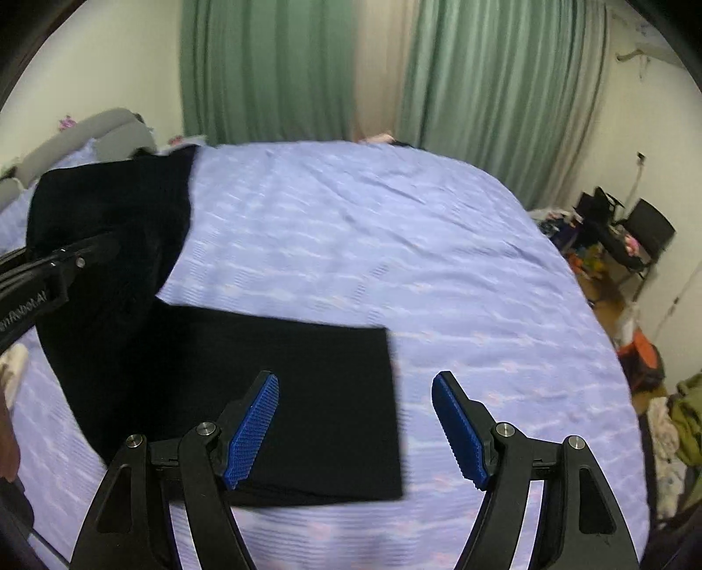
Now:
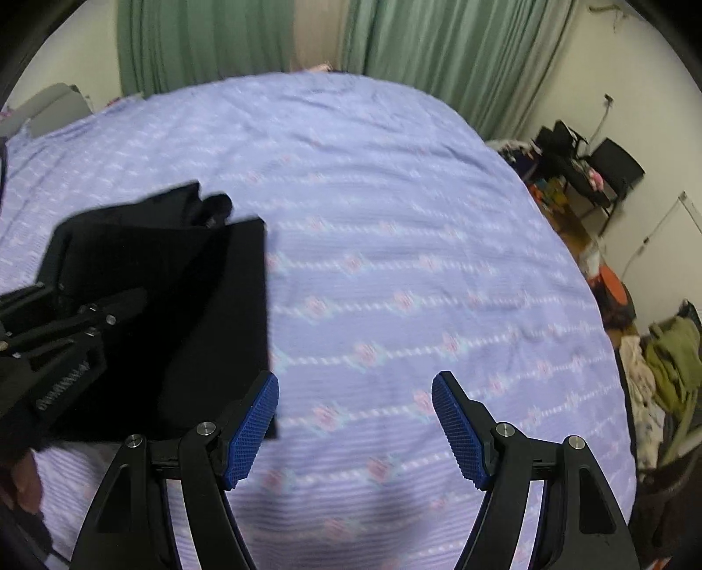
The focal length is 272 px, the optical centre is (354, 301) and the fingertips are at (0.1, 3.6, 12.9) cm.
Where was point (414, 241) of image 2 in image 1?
[497, 349]
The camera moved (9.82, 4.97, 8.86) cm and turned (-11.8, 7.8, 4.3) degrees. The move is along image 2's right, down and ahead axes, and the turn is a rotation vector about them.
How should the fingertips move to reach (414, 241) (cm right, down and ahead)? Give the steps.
Same point in image 1: (497, 349)
Lens distortion: too large to triangulate
Depth ≈ 31.8 cm
Right of the camera ≈ 7.3 cm
Down from the camera ≈ -7.3 cm
Offset = (right, down, depth) - fingertips = (7.3, -7.3, 31.8) - (0.1, 3.6, 12.9) = (7.2, -10.9, 18.9) cm
Between the fingers? no
